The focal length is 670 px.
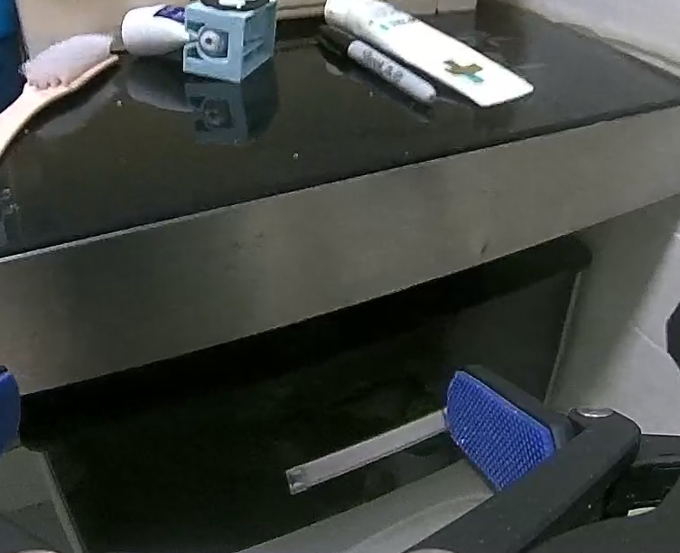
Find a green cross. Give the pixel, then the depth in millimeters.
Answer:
(427,45), 394 millimeters

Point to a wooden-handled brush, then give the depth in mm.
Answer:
(25, 108), 313 mm

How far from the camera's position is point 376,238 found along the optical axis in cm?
30.7

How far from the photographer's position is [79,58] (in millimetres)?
352

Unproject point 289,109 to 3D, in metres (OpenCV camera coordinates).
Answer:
(-0.025, -0.085, 0.335)

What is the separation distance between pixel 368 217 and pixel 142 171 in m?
0.101

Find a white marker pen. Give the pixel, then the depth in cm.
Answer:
[388, 68], 36.6 cm

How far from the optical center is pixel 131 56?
0.398 meters

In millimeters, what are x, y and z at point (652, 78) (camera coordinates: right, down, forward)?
(221, -130, 416)

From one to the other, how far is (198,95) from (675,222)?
365mm

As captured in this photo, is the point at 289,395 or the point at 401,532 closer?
the point at 289,395

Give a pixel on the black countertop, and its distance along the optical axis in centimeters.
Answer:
(147,163), 28.2 centimeters

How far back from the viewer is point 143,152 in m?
0.291

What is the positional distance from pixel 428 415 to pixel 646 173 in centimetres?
23.6

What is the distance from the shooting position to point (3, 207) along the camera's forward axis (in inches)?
9.70

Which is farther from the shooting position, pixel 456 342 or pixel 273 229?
pixel 456 342

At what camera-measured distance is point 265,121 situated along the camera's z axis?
12.59 inches

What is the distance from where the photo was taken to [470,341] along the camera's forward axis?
50.7 cm

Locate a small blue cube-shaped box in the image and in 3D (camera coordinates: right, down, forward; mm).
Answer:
(230, 36), at (-58, -132, 350)

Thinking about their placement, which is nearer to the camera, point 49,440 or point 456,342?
point 49,440

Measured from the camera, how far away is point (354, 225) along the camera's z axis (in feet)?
0.969

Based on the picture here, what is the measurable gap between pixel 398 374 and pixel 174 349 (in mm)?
231
